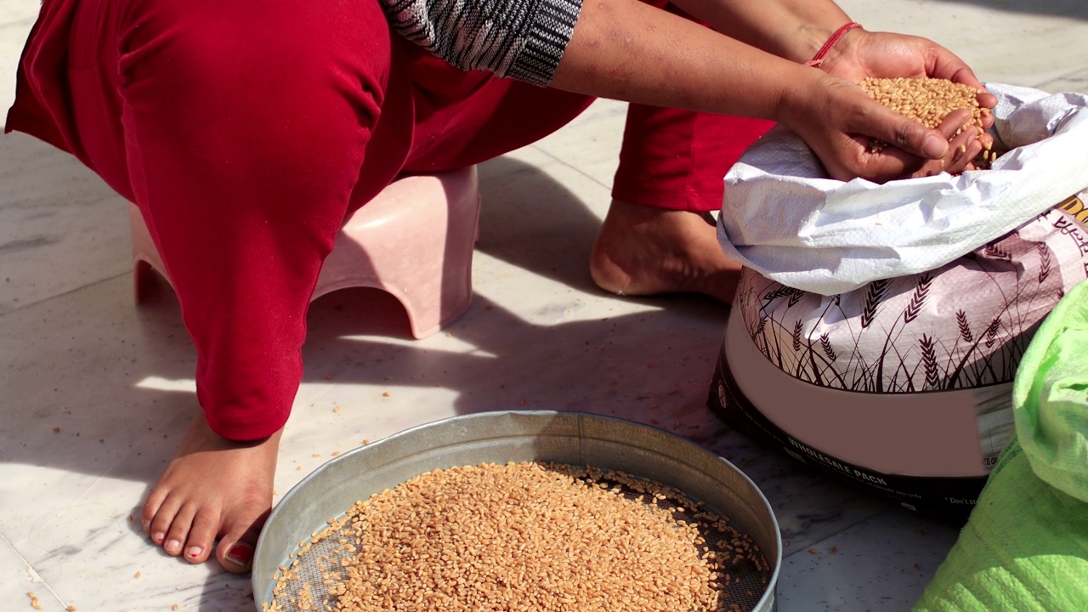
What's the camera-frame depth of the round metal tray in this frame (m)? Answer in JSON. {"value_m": 1.25}
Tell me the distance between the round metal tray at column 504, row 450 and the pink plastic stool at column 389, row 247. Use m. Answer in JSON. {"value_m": 0.24}
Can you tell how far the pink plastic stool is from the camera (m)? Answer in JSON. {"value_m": 1.40}
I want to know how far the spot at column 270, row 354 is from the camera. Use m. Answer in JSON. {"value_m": 1.17}
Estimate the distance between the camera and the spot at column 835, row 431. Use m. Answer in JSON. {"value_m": 1.17}
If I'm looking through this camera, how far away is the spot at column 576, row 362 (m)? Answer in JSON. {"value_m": 1.41}
